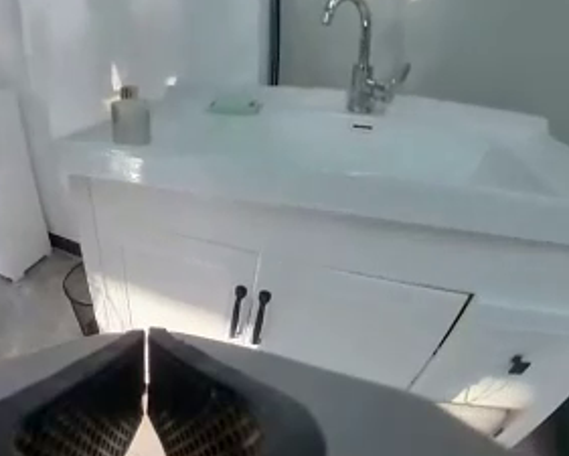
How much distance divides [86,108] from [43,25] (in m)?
0.346

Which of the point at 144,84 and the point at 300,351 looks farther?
the point at 144,84

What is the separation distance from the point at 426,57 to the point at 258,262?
2.301 ft

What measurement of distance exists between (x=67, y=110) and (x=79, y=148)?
69.8cm

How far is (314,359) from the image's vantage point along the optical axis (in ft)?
1.690

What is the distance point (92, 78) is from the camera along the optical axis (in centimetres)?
74.2

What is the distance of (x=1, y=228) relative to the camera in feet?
2.819

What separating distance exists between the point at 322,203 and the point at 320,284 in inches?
5.21

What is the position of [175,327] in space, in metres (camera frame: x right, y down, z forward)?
(-0.191, 0.191, 0.545)

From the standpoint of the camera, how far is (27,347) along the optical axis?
0.772m

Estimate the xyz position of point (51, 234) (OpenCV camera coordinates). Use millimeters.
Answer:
(-1061, 66, 1151)

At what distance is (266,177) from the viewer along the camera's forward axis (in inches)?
13.40

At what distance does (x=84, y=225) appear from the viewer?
1.499ft

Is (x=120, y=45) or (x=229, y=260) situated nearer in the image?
(x=229, y=260)

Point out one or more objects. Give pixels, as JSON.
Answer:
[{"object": "sink", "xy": [395, 150]}]

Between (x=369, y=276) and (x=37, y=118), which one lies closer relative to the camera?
(x=369, y=276)

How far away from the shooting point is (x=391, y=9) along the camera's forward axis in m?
0.702

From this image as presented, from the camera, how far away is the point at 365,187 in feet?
1.095
